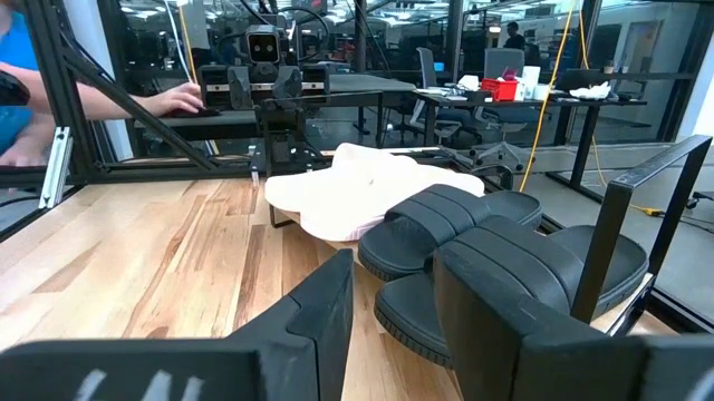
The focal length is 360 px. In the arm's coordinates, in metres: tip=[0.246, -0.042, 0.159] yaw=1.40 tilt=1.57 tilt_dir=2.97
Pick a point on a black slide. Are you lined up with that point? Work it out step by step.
Black slide: at (444, 211)
Where the gripper would land if it went straight down: below the image
Gap right in the image ≈ 0.067 m
Gap up in the image ≈ 0.227 m
Image right, in the arm's axes = (cos(yaw), sin(yaw)) = (cos(1.40), sin(1.40)) = (0.170, 0.985)
Image up, in the arm's axes = (-sin(yaw), cos(yaw)) = (-0.985, 0.170)
Move = gap right × image right + gap up × image up = 0.067 × (0.170, 0.985) + 0.227 × (-0.985, 0.170) = (-0.212, 0.105) m
New position = tip + move = (0.246, -0.042) + (-0.212, 0.105) = (0.034, 0.063) m
Distance to move = √((-0.212)² + 0.105²) = 0.237 m
Lined up (within 0.02 m)? 0.237 ≥ 0.02, so no
